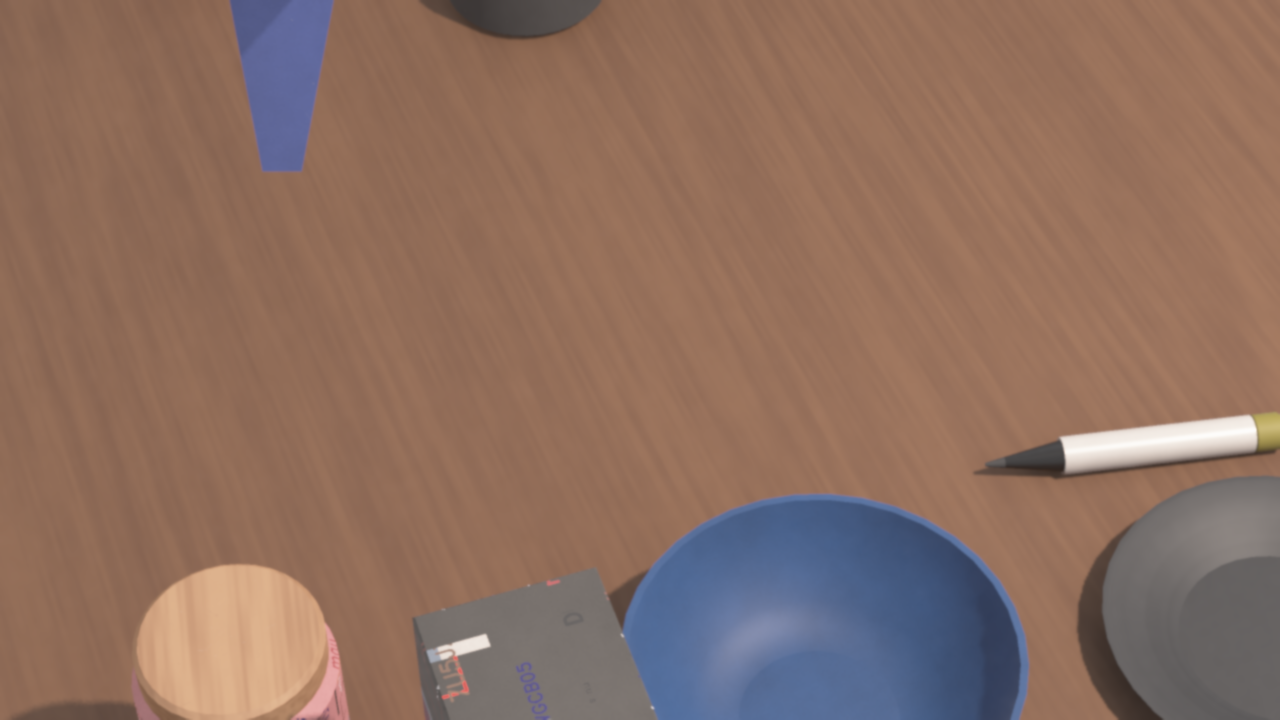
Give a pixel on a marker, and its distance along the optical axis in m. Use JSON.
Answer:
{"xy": [1150, 445], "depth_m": 1.099}

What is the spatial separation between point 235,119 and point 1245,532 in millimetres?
504

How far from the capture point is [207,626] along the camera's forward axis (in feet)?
3.022

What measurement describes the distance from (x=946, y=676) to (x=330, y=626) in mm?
244

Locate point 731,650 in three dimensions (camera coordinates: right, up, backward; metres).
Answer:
(0.036, -0.114, -1.041)

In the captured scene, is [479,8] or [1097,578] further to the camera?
[479,8]

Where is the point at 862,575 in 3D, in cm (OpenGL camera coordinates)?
(8.8, -8.5, -104.9)

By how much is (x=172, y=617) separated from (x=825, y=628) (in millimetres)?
268

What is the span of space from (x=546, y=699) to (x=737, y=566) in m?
0.226

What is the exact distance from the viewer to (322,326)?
3.826 ft

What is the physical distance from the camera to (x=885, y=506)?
3.406ft

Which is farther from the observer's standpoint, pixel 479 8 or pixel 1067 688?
pixel 479 8

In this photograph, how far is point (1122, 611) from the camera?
1.043m

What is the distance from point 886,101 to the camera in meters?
1.256

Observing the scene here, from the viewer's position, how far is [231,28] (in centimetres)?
129.5

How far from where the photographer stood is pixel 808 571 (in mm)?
1051

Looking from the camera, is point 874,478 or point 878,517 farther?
point 874,478

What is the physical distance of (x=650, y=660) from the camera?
101.2 cm
